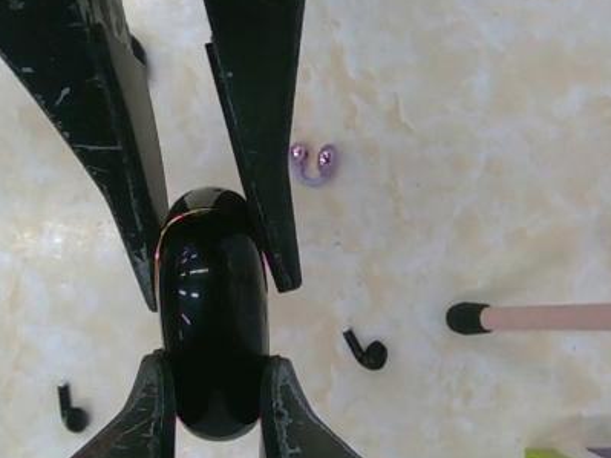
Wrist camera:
Question: What's the depth of the spot at pixel (x=9, y=264) in this frame? Tell me briefly.
Answer: The depth is 390 mm.

Question: what is distance of the spot at pixel (x=60, y=89) to the camera
Tell me briefly.
Answer: Roughly 110 mm.

Question: I'd like the distance from the camera to the spot at pixel (x=264, y=179). Tell me briefly.
Answer: About 133 mm from the camera.

Question: Which is more close to camera, the spot at pixel (x=89, y=166) or the spot at pixel (x=545, y=167)? Tell me briefly.
Answer: Should be the spot at pixel (x=89, y=166).

Question: From this vantage point, how far off is the spot at pixel (x=412, y=356)? Tell me briefly.
Answer: Around 411 mm.

Question: I'd like the distance from the camera to the spot at pixel (x=86, y=17). Tell me briefly.
Answer: Approximately 105 mm.

Question: distance from the spot at pixel (x=9, y=264) to the spot at pixel (x=412, y=356)? Tell me briefly.
Answer: Just about 254 mm.

